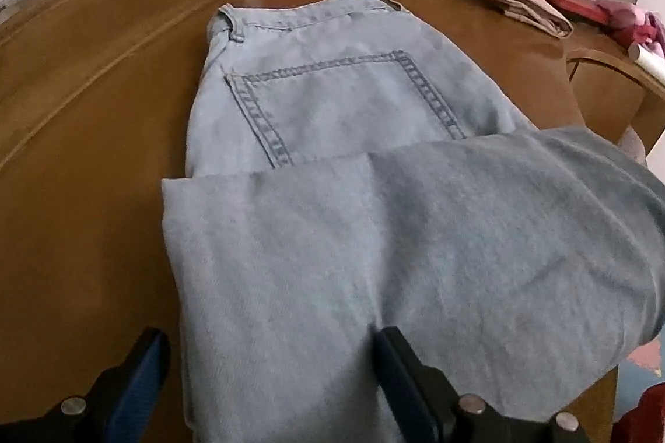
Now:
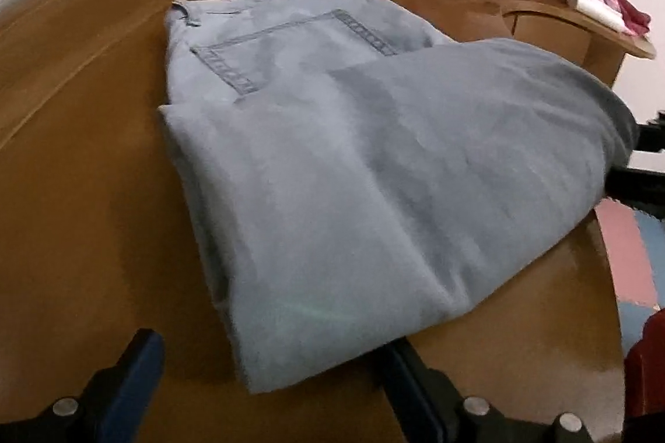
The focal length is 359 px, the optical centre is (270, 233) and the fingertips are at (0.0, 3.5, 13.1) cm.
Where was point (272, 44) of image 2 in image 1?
[315, 88]
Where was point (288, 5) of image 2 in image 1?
[345, 34]
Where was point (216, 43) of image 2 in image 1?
[254, 72]
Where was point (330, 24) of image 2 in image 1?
[387, 69]
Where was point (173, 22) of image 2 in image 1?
[214, 34]
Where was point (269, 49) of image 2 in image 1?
[311, 95]
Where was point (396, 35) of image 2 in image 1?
[458, 99]
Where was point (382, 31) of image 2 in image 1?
[444, 89]
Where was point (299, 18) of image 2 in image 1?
[354, 55]
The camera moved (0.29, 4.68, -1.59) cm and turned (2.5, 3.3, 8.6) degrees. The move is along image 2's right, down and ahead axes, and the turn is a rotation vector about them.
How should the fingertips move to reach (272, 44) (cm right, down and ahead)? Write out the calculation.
Match in image 1: (315, 88)
Lens distortion: too large to triangulate
Estimated depth ~ 21.6 cm
Right of the camera ~ 0.1 cm
Down from the camera ~ -12.7 cm
From the fingertips = (right, down, depth) - fingertips = (0.1, -12.7, 21.6) - (0.0, 3.5, 13.1) = (0.1, -16.2, 8.5) cm
Would the fingertips close on that exact spot? no
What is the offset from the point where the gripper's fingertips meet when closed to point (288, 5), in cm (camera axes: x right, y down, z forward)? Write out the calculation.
Match in image 1: (345, 34)
Lens distortion: too large to triangulate
Estimated depth ~ 24.9 cm
Right of the camera ~ 1.4 cm
Down from the camera ~ -18.5 cm
From the fingertips = (right, down, depth) - fingertips = (1.4, -18.5, 24.9) - (0.0, 3.5, 13.1) = (1.4, -22.0, 11.8) cm
Would the fingertips close on that exact spot? no
